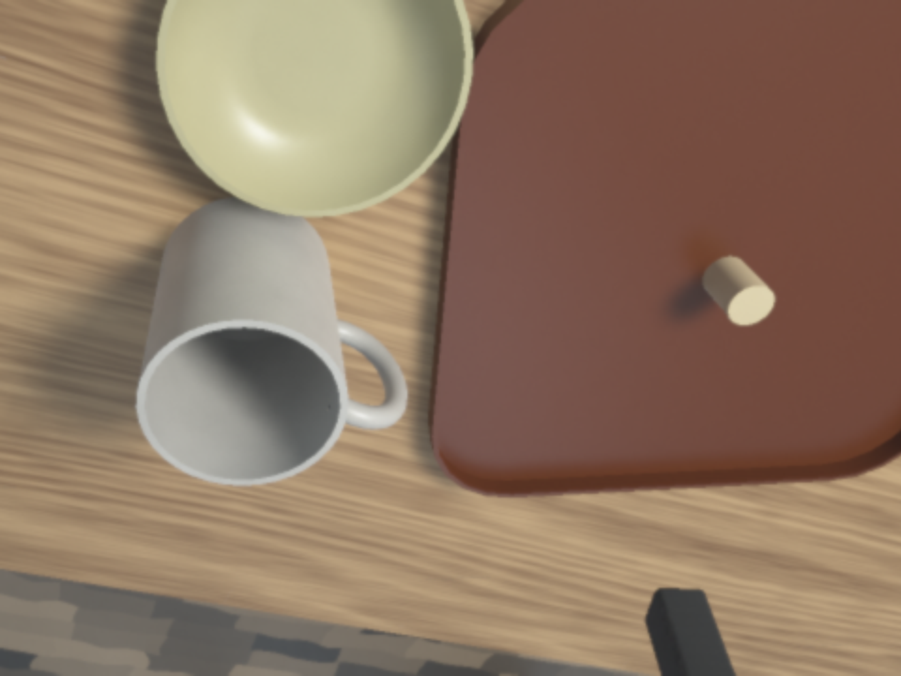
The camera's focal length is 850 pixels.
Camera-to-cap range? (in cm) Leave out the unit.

40.0

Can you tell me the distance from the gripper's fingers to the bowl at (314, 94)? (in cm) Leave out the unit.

27.0

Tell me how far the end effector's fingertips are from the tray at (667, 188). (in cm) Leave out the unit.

33.1

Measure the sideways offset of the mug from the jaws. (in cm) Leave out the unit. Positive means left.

4.3

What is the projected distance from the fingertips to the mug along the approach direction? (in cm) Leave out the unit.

23.0

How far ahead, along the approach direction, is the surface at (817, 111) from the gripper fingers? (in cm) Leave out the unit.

29.3

